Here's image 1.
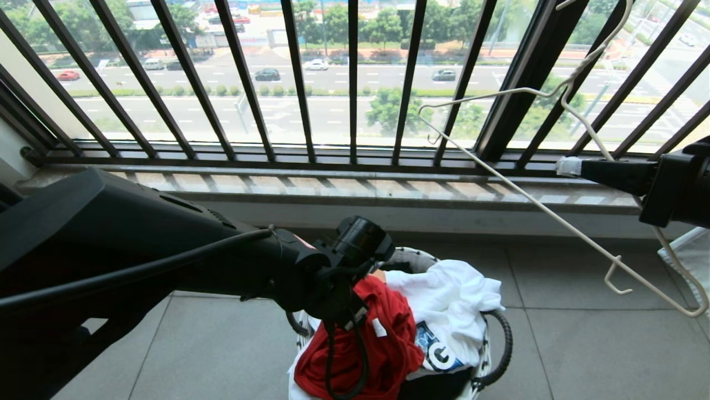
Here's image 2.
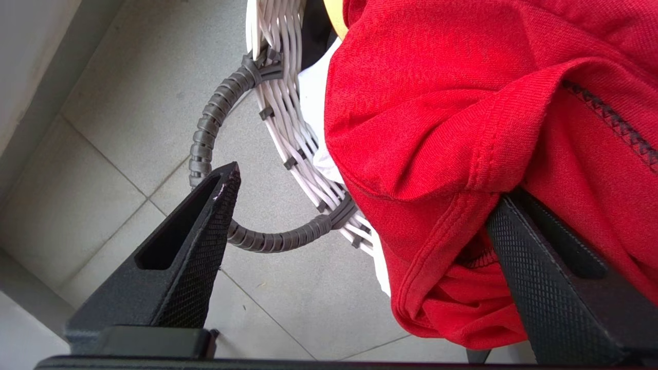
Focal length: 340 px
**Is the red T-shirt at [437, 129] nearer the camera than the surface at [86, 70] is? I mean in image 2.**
Yep

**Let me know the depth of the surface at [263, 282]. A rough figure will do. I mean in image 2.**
75 cm

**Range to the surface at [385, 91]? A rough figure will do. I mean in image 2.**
11 cm

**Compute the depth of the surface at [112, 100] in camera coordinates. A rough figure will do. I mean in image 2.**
62 cm

